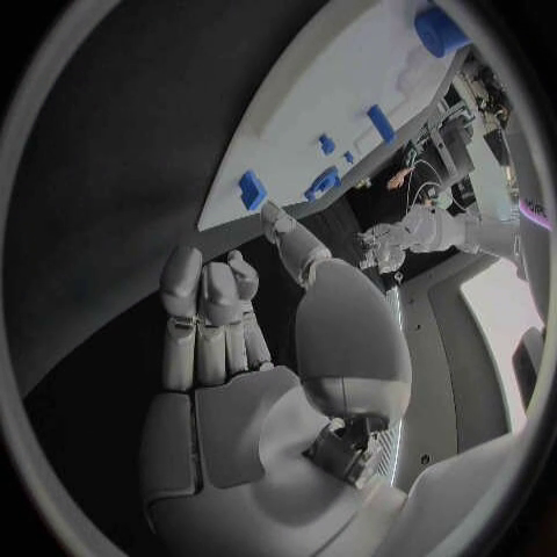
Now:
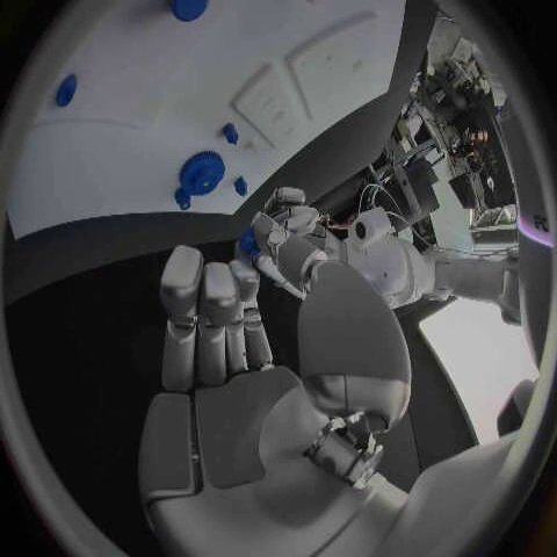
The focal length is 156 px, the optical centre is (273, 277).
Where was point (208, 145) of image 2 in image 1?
[334, 163]
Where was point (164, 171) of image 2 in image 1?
[309, 179]
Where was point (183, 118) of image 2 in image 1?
[334, 153]
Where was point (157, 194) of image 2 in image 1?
[297, 193]
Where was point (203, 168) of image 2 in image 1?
[330, 177]
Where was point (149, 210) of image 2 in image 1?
[286, 203]
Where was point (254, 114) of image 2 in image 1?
[362, 145]
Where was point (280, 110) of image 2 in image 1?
[372, 140]
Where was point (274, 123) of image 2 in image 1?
[367, 146]
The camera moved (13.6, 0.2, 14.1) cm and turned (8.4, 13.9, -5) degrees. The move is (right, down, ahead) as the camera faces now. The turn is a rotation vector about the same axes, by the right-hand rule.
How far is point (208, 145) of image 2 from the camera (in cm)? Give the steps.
Same point in image 1: (334, 163)
Lens distortion: too large to triangulate
Depth by eye ≈ 15.0 cm
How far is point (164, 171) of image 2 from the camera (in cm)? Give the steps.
Same point in image 1: (309, 179)
Lens distortion: too large to triangulate
Depth by eye ≈ 13.9 cm
